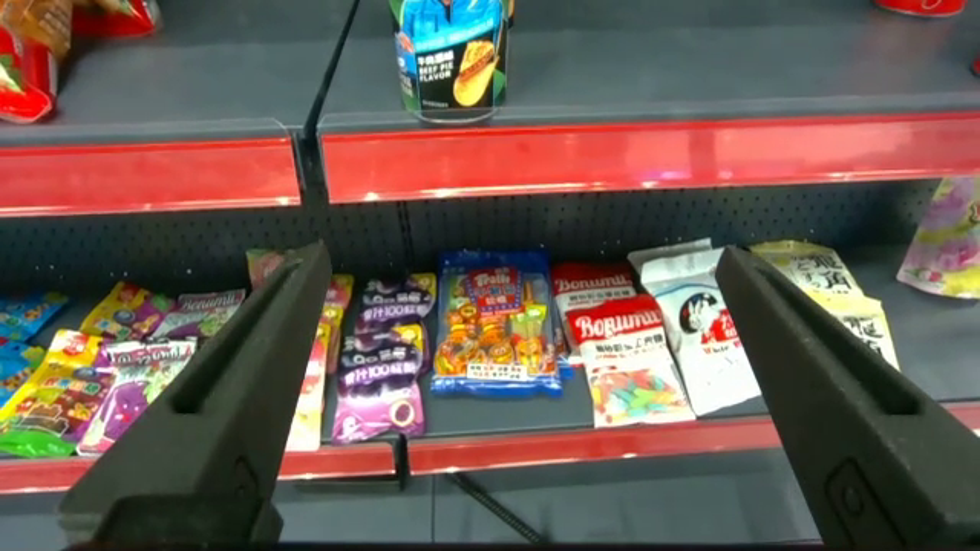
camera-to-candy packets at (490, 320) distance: 67.5 centimeters
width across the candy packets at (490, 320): 15.2 centimeters
